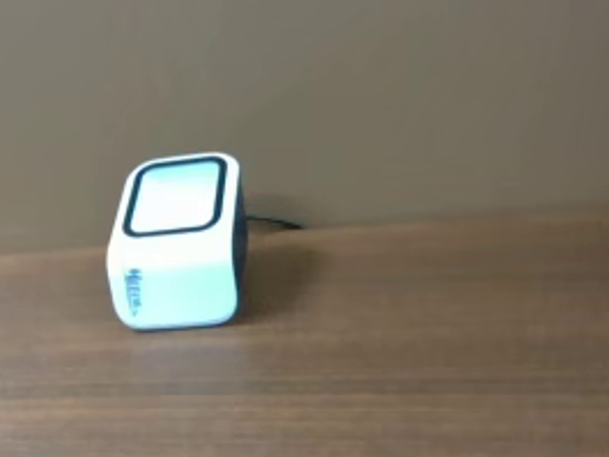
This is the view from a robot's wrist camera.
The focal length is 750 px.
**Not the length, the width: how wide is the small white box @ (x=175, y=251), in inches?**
About 3.6 in

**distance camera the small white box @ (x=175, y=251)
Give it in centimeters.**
About 50.0 cm

